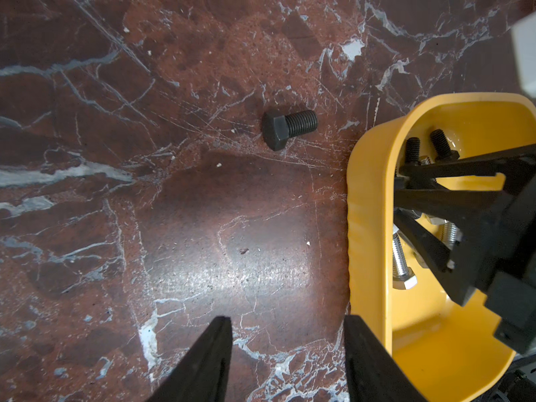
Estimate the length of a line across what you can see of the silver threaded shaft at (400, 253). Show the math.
Actual size ≈ 3.4 cm
Edge pixels: (400, 240), (400, 277)
Apparent size = 277 - 240 = 37 px
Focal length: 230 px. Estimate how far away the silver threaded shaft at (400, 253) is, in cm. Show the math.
Depth = focal length · actual size / apparent size = 230 · 3.4 / 37 = 21.1 cm
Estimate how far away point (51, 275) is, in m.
0.14
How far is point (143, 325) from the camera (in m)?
0.17
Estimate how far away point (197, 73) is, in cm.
15.3
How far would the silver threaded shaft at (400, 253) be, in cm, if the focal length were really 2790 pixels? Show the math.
Depth = focal length · actual size / apparent size = 2790 · 3.4 / 37 = 256.4 cm
